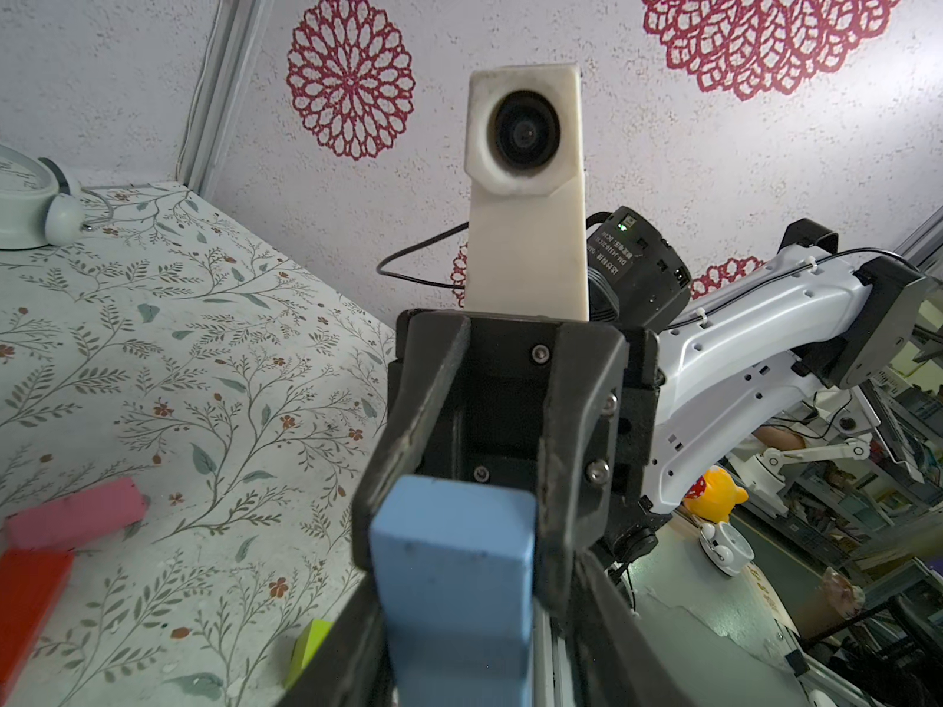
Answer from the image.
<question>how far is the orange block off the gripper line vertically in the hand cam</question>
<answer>down: 0.118 m</answer>
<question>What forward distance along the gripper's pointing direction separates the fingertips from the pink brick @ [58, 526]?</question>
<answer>0.112 m</answer>
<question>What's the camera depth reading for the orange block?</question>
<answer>0.223 m</answer>
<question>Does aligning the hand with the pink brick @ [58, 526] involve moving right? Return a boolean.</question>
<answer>false</answer>
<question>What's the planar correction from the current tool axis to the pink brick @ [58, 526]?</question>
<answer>left: 0.272 m; down: 0.116 m</answer>
